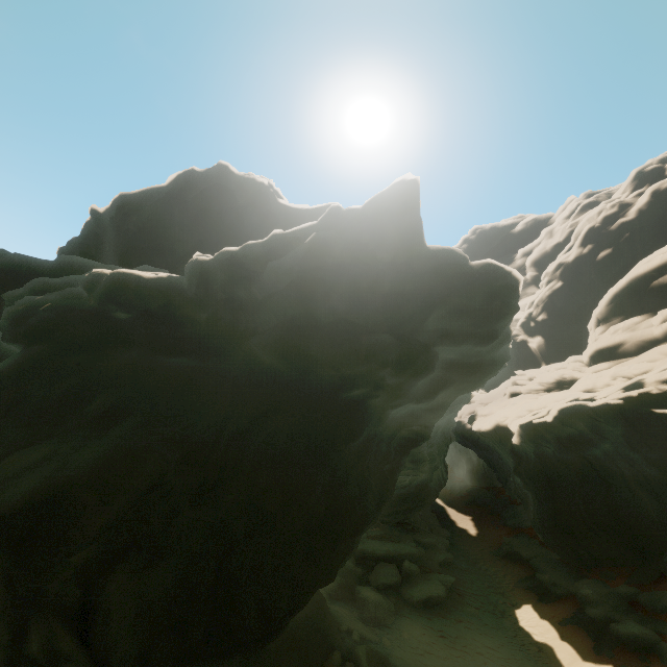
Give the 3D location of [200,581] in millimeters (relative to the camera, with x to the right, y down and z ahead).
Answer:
(-3679, 6854, 9234)

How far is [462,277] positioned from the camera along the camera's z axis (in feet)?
35.5

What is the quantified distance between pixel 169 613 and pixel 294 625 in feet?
13.9

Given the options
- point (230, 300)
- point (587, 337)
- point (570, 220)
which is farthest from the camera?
point (570, 220)

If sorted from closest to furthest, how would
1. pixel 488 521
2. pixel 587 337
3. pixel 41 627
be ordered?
1. pixel 41 627
2. pixel 488 521
3. pixel 587 337

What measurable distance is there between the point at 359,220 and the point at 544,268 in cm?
6830

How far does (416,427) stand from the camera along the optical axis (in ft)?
50.8

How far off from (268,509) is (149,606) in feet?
12.6

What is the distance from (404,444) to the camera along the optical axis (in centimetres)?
1574

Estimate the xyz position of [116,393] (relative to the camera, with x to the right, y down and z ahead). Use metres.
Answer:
(-7.79, 2.15, 11.95)

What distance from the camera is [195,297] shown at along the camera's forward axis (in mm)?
15609

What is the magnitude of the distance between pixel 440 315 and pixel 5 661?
13.9 meters

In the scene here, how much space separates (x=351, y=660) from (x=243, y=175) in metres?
49.4

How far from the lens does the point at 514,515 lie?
1225 inches

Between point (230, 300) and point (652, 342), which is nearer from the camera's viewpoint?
point (230, 300)

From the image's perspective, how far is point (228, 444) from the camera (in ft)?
36.0

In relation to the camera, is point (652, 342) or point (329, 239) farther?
point (652, 342)

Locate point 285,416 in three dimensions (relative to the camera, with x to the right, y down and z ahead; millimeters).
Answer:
(-1631, 2789, 11227)

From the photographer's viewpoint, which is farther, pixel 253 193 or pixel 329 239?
pixel 253 193

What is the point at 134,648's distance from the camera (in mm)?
8344

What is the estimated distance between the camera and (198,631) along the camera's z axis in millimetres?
8938

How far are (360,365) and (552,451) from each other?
1637 cm

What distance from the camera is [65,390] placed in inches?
458
